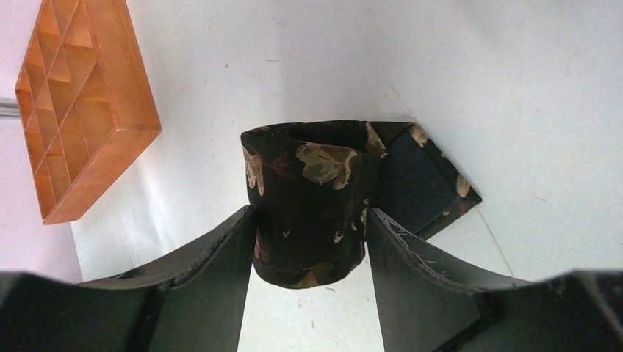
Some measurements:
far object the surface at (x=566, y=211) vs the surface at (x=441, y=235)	the surface at (x=441, y=235)
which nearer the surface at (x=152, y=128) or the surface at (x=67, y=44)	the surface at (x=152, y=128)
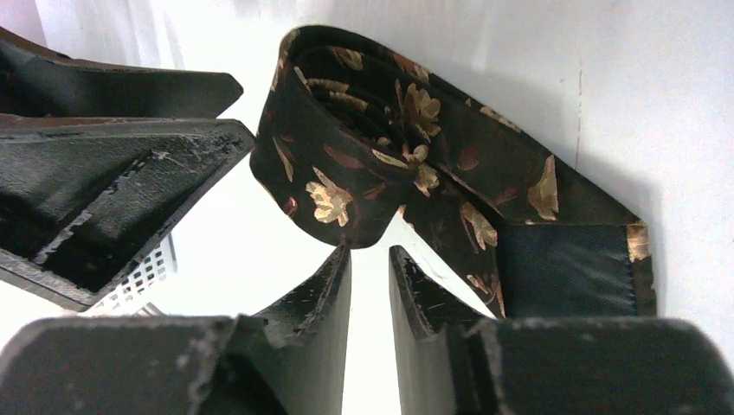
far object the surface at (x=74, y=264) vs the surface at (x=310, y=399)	the surface at (x=74, y=264)
